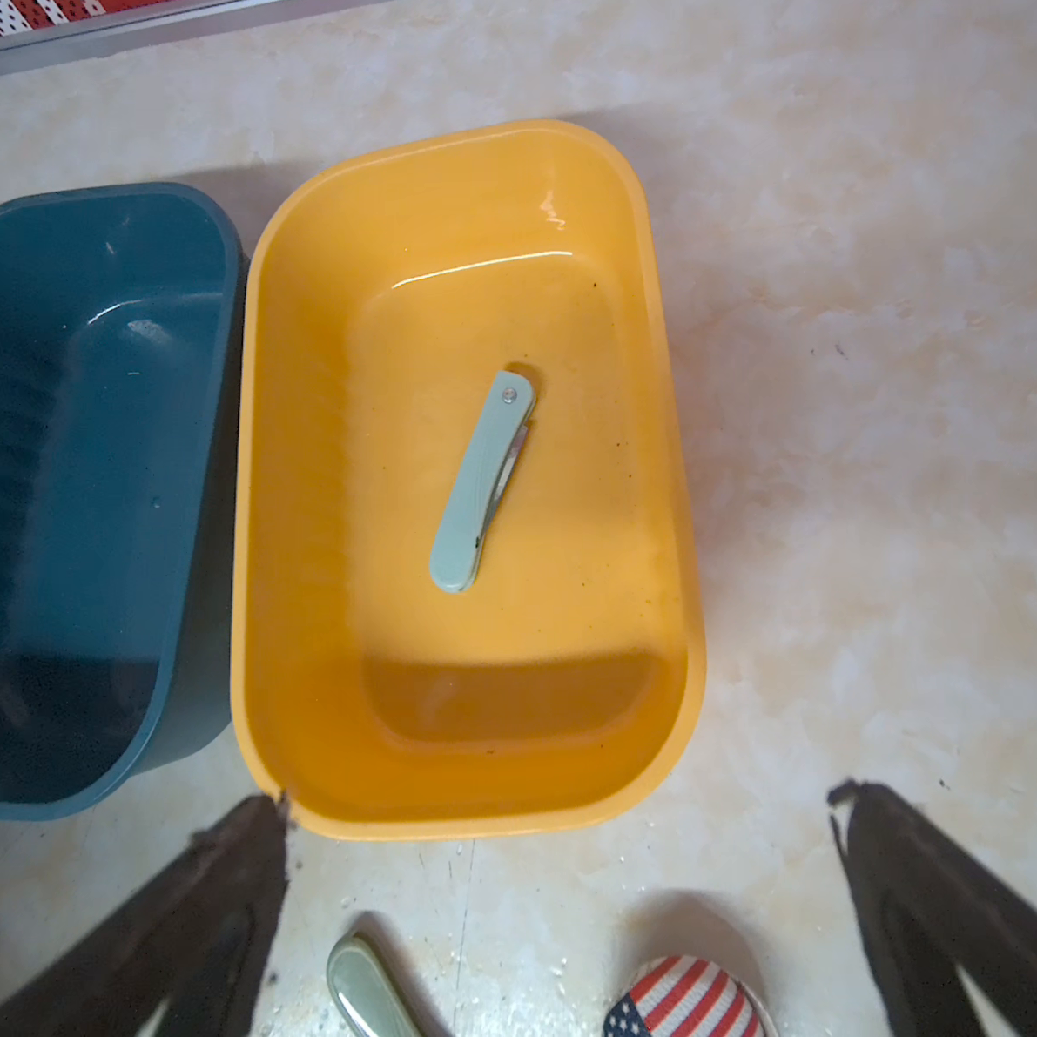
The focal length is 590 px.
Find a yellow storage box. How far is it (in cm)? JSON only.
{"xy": [298, 446], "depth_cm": 25.6}
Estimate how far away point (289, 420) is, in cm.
25.1
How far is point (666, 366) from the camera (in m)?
0.21
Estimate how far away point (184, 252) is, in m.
0.29
